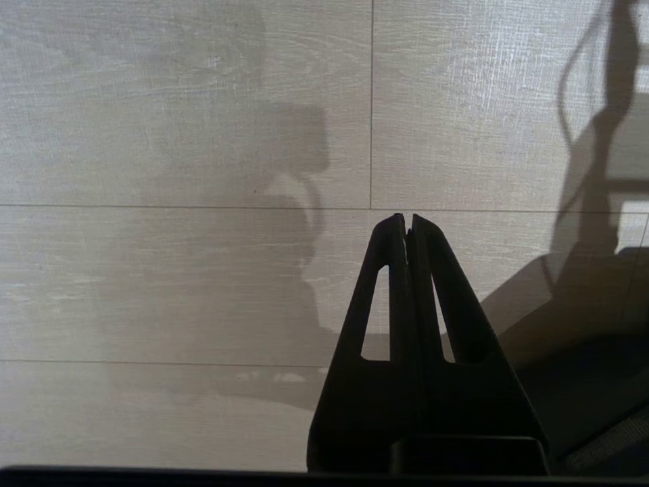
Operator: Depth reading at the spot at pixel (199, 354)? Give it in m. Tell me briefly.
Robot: The depth is 0.534 metres.
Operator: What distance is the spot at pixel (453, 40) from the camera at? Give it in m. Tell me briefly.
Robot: 0.376 metres or so.
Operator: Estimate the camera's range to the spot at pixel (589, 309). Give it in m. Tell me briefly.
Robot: Its depth is about 0.458 metres.
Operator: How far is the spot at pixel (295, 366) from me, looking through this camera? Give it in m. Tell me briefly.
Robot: 0.526 metres.
